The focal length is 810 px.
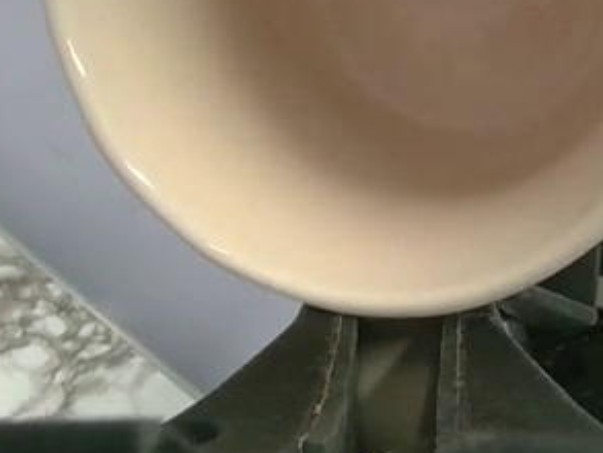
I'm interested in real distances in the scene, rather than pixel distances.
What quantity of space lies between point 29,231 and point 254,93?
0.757 metres

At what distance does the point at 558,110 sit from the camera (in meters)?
0.149

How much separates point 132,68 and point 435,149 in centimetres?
6.2

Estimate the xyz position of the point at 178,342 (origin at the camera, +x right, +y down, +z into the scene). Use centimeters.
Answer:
(-12.2, 11.8, 86.5)

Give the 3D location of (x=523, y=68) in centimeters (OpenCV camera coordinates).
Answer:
(4.4, -3.1, 15.5)

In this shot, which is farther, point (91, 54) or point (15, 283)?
point (15, 283)

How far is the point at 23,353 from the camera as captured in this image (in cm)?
72.9

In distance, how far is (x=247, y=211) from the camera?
0.125 meters

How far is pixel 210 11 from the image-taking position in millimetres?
139

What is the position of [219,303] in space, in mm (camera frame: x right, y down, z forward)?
(-79, 76, 835)

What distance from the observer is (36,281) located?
2.608 feet

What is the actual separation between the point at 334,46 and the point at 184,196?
0.191 feet

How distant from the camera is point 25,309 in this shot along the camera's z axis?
2.502 feet

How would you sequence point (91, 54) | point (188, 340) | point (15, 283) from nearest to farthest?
point (91, 54), point (15, 283), point (188, 340)

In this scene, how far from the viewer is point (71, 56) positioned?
4.41 inches

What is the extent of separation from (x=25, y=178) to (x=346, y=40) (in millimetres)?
733

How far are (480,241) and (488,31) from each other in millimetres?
59

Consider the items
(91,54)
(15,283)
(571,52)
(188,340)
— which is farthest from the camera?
(188,340)

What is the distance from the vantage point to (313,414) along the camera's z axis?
0.081 meters

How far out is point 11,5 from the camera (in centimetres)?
77.7

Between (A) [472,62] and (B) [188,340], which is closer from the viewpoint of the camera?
(A) [472,62]

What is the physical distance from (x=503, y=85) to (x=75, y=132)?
2.298ft

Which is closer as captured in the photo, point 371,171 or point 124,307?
point 371,171
